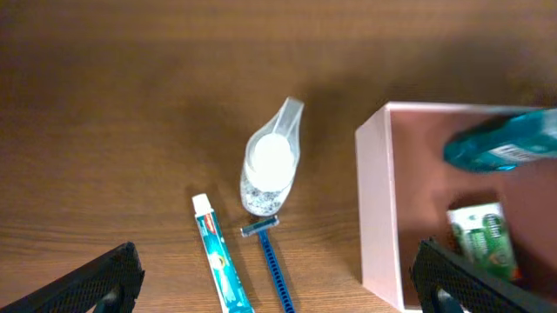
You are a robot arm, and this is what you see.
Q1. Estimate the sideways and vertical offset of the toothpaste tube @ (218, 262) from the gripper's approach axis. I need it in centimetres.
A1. 6.7 centimetres to the left, 17.1 centimetres down

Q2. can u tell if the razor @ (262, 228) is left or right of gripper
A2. left

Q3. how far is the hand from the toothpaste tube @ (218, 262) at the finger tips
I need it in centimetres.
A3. 24.3 centimetres

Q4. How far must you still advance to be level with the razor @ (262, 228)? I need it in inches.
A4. 7.3 inches

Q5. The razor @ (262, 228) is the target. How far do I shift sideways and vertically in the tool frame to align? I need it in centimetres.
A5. 1.9 centimetres to the left, 14.5 centimetres down

